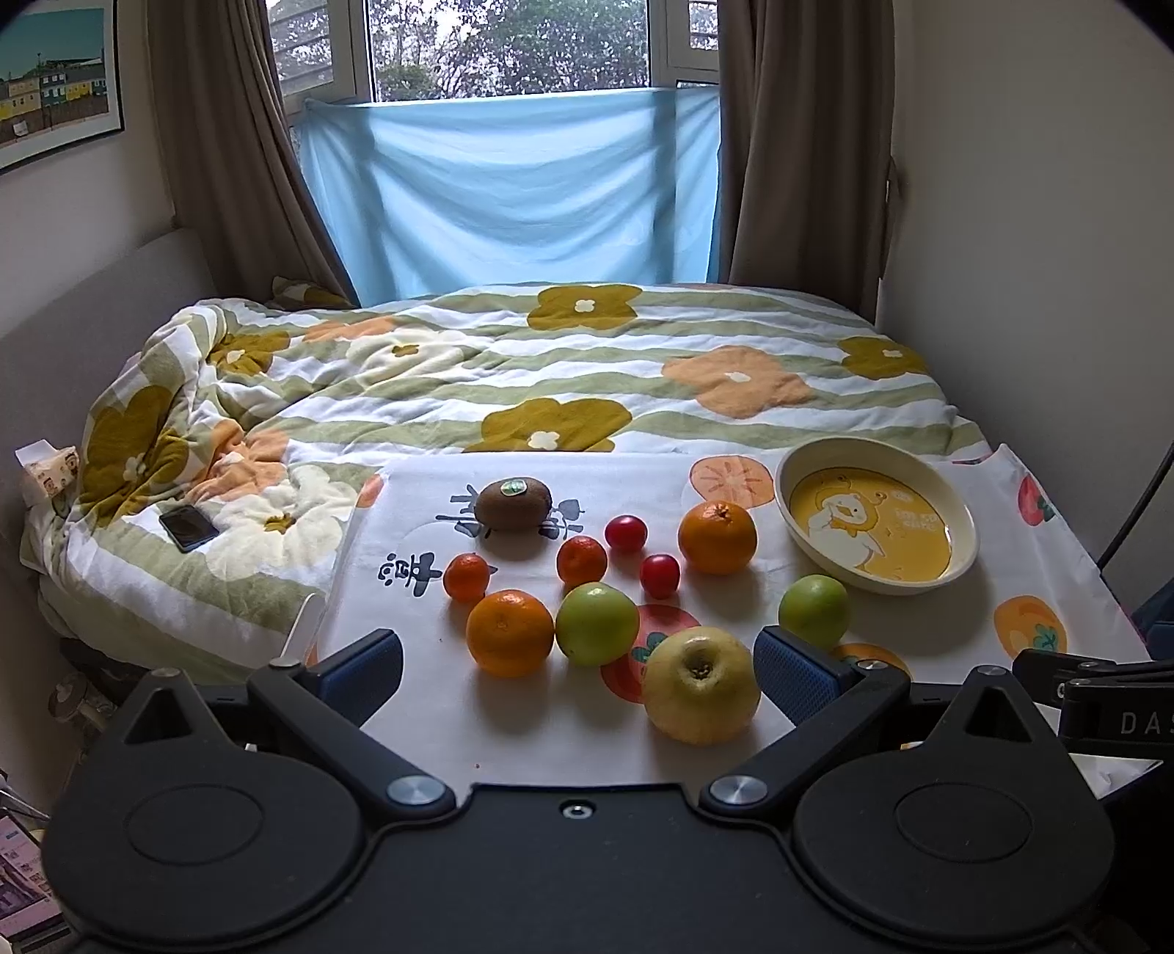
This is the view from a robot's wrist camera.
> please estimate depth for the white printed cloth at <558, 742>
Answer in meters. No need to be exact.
The camera is 0.32 meters from the white printed cloth at <558, 742>.
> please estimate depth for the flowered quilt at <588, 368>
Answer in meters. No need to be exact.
The camera is 1.07 meters from the flowered quilt at <588, 368>.
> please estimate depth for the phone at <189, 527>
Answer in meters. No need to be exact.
The camera is 0.77 meters from the phone at <189, 527>.
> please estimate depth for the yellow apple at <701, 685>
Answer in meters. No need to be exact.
The camera is 0.29 meters from the yellow apple at <701, 685>.
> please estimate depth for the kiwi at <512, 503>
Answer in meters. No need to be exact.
The camera is 0.45 meters from the kiwi at <512, 503>.
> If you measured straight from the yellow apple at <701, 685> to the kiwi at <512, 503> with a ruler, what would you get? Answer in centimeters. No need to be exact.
Best guess: 23 centimeters.
